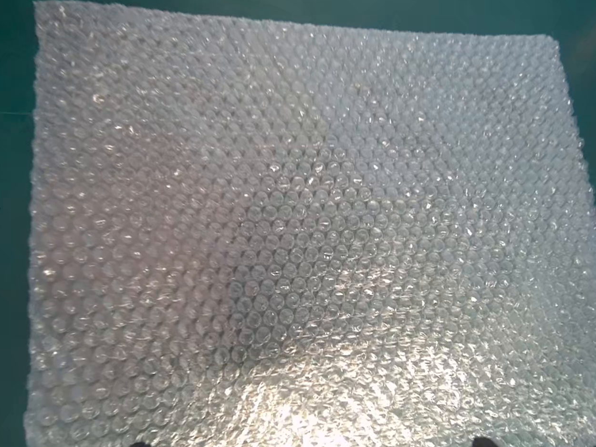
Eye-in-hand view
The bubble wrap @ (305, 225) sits 13.1 cm from the gripper's fingertips.
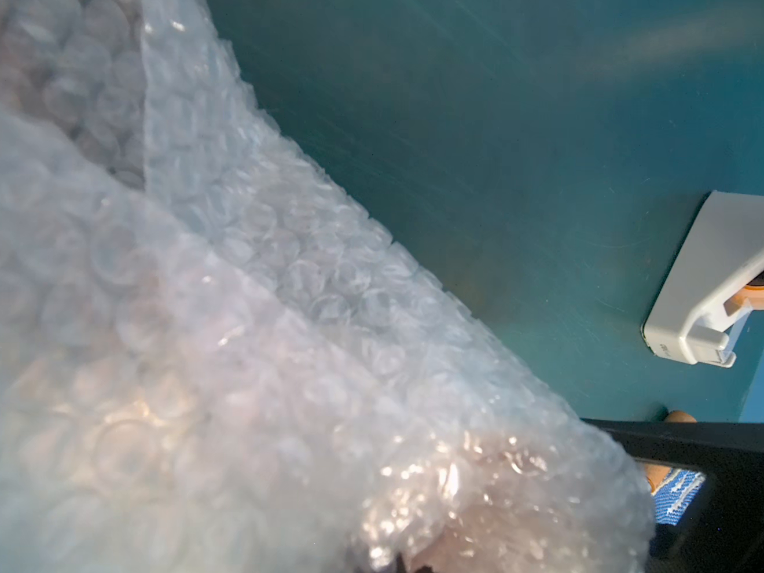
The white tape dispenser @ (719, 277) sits 28.7 cm from the gripper's fingertips.
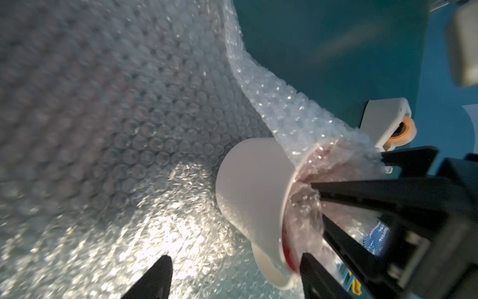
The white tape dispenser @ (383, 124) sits 29.3 cm from the gripper's fingertips.
